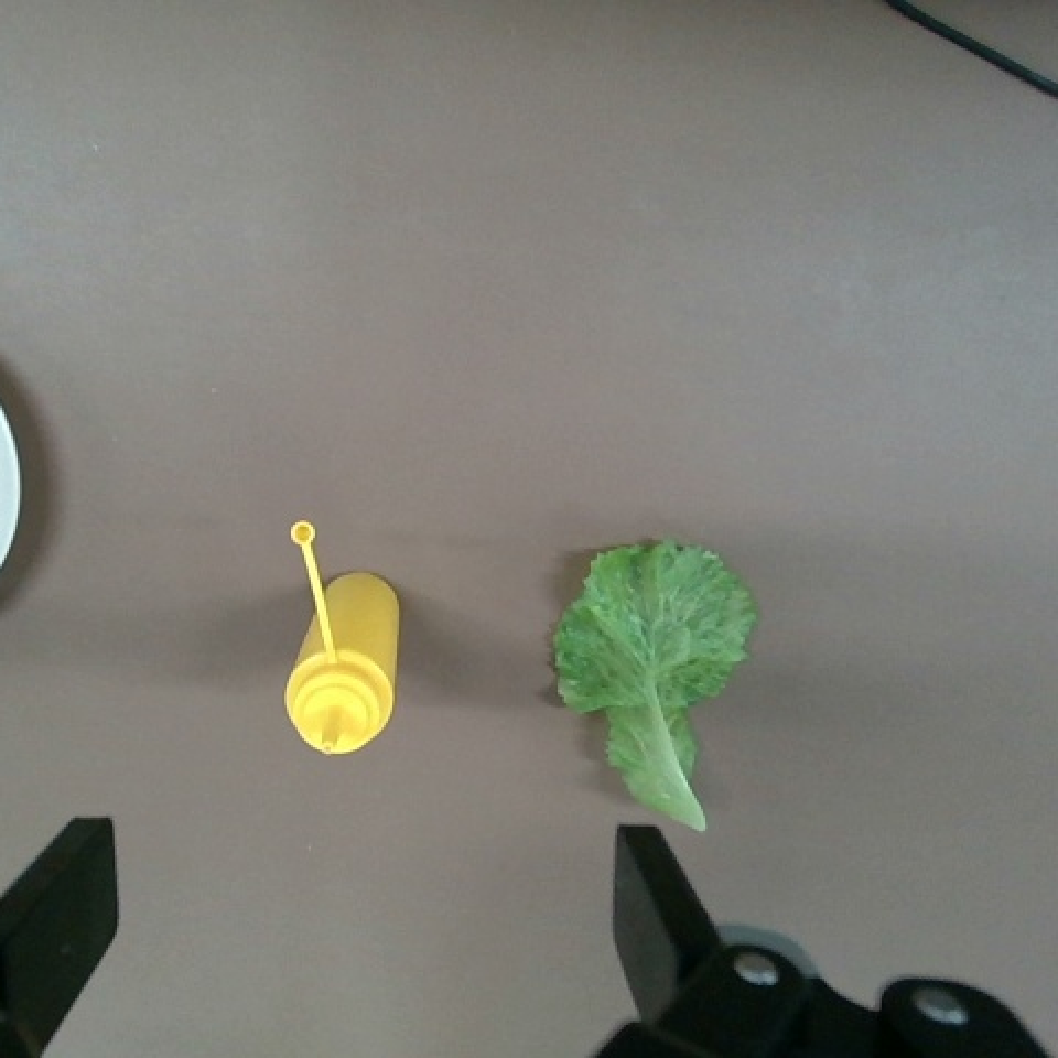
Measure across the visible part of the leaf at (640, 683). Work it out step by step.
True span ≈ 14.2 cm
Opposite edges: (618, 772), (676, 543)
Span in pixels = sqrt((676 - 618)^2 + (772 - 543)^2) = 236 px
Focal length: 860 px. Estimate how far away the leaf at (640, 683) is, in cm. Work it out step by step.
Distance = focal length * true span / span in pixels = 860 * 14.2 / 236 = 51.7 cm
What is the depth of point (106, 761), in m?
0.532
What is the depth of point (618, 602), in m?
0.495
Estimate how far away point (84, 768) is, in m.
0.533
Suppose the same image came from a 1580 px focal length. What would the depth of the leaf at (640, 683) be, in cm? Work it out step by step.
Distance = focal length * true span / span in pixels = 1580 * 14.2 / 236 = 95.1 cm
